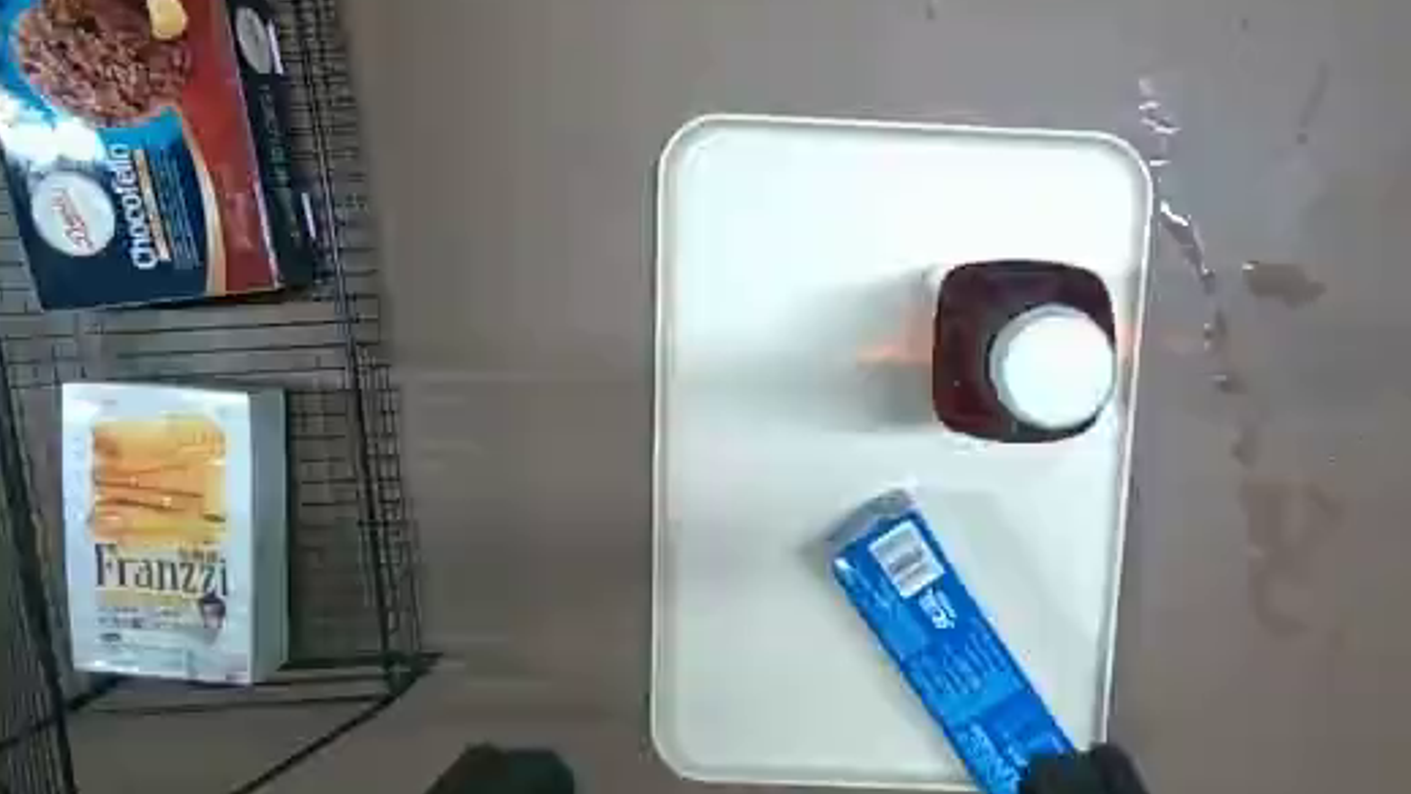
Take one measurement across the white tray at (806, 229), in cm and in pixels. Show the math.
Actual size ~ 26.5 cm
Opposite edges: (656, 447), (1127, 460)
Apparent size = sqrt((1127 - 656)**2 + (460 - 447)**2) = 471 px
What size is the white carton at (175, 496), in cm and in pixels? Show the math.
Actual size ~ 15.5 cm
Opposite edges: (175, 387), (175, 678)
Apparent size = 678 - 387 = 291 px
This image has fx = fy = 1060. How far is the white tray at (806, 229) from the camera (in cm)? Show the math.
Distance = focal length * actual size / apparent size = 1060 * 26.5 / 471 = 59.6 cm
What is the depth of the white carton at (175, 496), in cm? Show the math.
Distance = focal length * actual size / apparent size = 1060 * 15.5 / 291 = 56.5 cm
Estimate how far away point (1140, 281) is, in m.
0.58
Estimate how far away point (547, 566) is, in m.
0.60
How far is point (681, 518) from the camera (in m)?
0.60
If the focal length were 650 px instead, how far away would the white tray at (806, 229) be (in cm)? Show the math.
Distance = focal length * actual size / apparent size = 650 * 26.5 / 471 = 36.6 cm
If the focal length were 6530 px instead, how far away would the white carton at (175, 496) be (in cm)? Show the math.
Distance = focal length * actual size / apparent size = 6530 * 15.5 / 291 = 347.8 cm
